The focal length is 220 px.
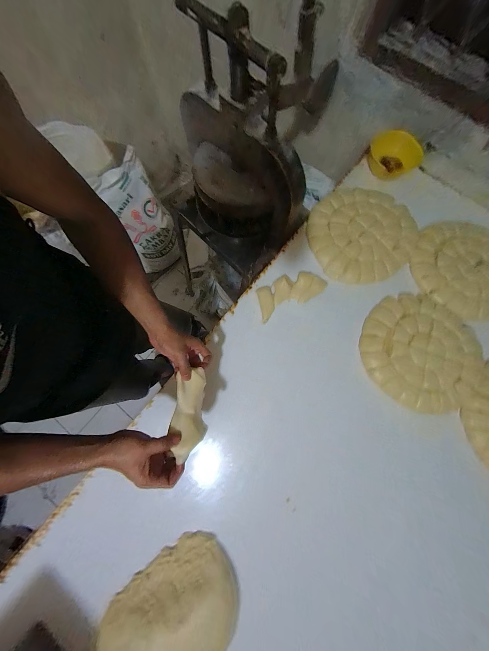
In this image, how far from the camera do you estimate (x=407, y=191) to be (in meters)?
0.799

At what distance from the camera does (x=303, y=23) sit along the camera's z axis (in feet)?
1.529

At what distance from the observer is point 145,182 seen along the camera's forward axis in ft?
3.474

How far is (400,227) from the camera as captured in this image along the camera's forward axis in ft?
2.196

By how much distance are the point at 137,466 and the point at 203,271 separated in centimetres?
121.2

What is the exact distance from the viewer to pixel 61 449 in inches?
13.53

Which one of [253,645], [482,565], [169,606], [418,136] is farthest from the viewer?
[418,136]

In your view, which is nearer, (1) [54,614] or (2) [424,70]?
(1) [54,614]

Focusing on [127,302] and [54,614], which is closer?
[127,302]

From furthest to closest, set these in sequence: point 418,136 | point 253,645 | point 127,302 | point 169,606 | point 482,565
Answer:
point 418,136 > point 253,645 > point 482,565 > point 169,606 > point 127,302

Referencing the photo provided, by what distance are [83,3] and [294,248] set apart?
1220 mm

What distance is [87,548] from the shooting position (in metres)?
0.596

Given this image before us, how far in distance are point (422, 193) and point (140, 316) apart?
40.48 inches

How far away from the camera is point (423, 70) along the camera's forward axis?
618 millimetres

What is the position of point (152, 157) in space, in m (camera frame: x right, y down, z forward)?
(-0.673, -1.227, 1.570)

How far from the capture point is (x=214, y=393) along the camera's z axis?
1.981ft

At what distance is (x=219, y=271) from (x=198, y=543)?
3.415 ft

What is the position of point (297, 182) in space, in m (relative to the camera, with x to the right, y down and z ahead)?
(0.135, -0.365, 0.551)

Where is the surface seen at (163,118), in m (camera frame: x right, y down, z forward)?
(-0.517, -1.316, 1.369)

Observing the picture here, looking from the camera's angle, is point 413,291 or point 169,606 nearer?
point 169,606

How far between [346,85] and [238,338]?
92.3 centimetres

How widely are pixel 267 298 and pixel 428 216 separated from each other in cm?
72.0

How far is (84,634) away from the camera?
48.1 centimetres
